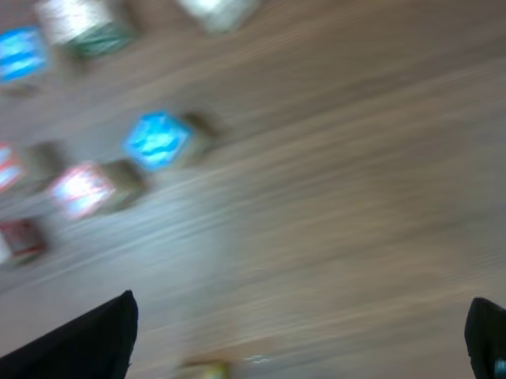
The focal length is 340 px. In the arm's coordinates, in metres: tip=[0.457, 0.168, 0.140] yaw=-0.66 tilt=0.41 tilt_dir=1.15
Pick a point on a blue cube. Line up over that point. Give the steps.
Blue cube: at (15, 54)
Where the gripper would land: (323, 231)
Offset right in the image ≈ -0.214 m
Offset up in the image ≈ 0.124 m
Image right, in the arm's axes = (cos(yaw), sin(yaw)) = (cos(-0.66), sin(-0.66)) = (0.790, -0.613)
Image up, in the arm's axes = (-sin(yaw), cos(yaw)) = (0.613, 0.790)
Move = offset right * image right + offset up * image up = -0.214 * (0.790, -0.613) + 0.124 * (0.613, 0.790) = (-0.093, 0.229) m
Goal = tip + move = (0.457, 0.168) + (-0.093, 0.229) = (0.364, 0.397) m
Distance to move = sqrt((-0.093)^2 + 0.229^2) = 0.247 m
Lined up before moving (within 0.02 m)? 0.247 >= 0.02, so no
